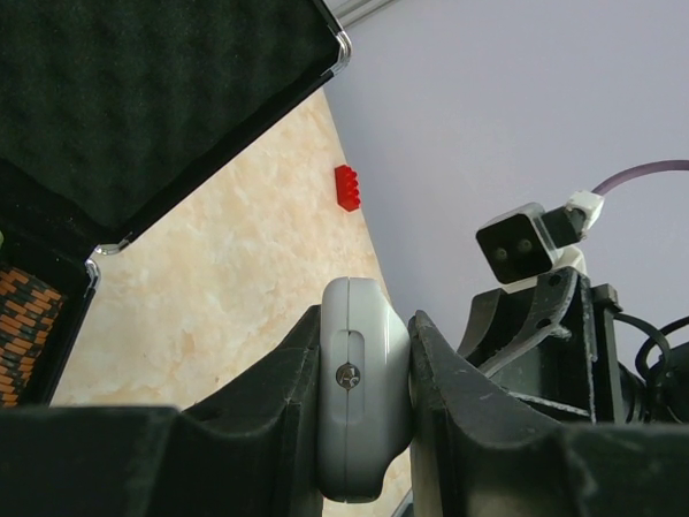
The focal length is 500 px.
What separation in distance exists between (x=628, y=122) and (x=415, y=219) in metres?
0.340

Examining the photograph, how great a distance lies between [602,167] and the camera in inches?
27.04

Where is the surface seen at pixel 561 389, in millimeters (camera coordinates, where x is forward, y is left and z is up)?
(235, -105, -63)

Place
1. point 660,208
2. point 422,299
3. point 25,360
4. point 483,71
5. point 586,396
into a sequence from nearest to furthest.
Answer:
1. point 586,396
2. point 25,360
3. point 660,208
4. point 483,71
5. point 422,299

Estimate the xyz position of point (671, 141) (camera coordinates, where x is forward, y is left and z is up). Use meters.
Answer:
(0.645, -0.441, 0.158)

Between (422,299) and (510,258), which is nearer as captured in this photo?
(510,258)

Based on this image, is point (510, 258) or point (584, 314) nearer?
point (584, 314)

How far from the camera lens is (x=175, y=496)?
0.129ft

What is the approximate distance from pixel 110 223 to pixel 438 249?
571 mm

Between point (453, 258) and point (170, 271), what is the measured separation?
49.5cm

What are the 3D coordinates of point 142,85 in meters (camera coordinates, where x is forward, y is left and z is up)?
(0.284, 0.114, 0.097)

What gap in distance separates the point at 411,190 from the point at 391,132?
10.3 cm

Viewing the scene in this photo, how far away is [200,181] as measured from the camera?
12.57 inches

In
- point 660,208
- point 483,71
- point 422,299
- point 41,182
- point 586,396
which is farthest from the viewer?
point 422,299

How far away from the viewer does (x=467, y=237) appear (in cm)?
78.7

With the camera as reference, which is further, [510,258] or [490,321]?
[510,258]

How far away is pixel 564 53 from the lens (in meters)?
0.697

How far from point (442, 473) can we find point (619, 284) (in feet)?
2.381

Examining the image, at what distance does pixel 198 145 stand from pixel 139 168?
3.9 cm

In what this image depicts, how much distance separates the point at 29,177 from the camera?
0.978 ft

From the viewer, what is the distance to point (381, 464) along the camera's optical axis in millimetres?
100

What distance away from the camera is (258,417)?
74 mm

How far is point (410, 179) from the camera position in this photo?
0.824 m
